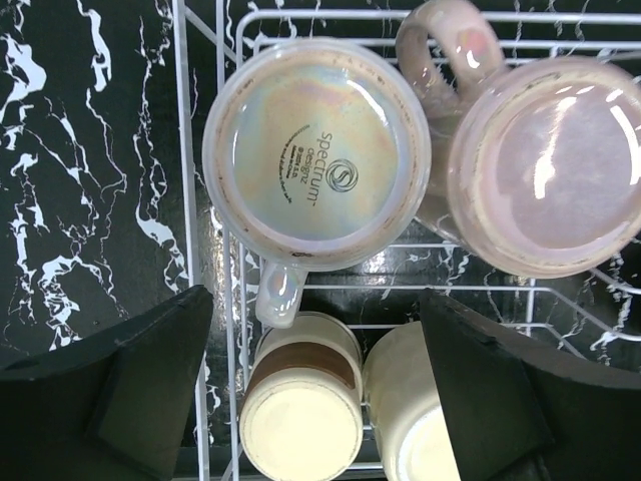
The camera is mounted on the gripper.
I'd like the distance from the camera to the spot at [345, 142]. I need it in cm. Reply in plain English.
The spot at [345, 142] appears at a camera distance of 14.3cm.
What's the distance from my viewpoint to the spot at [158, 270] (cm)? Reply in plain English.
The spot at [158, 270] has a depth from the camera of 28.9cm.
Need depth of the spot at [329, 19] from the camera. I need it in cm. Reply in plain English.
The distance between the lens and the spot at [329, 19] is 26.7cm.
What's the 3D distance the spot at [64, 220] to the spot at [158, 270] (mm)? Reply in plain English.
Measured point to point, the spot at [64, 220] and the spot at [158, 270] are 76mm apart.
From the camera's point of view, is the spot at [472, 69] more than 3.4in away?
Yes
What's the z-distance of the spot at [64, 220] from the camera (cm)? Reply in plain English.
The camera sees the spot at [64, 220] at a depth of 28.2cm.
